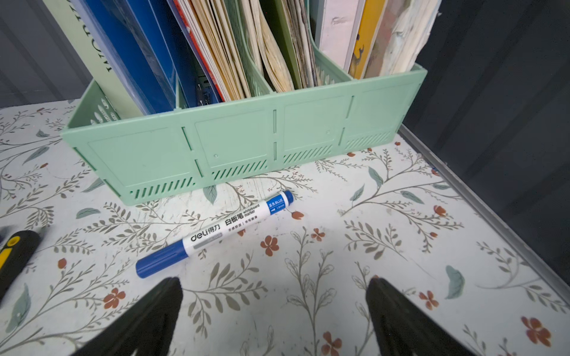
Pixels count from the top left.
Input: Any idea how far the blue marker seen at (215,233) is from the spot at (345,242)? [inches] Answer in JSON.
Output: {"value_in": 4.7}
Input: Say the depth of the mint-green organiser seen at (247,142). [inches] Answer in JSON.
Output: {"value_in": 8.0}
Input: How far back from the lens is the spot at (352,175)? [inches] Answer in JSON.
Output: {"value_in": 9.4}
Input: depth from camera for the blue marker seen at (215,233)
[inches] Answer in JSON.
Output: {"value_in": 7.1}
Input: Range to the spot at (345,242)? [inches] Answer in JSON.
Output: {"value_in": 7.4}
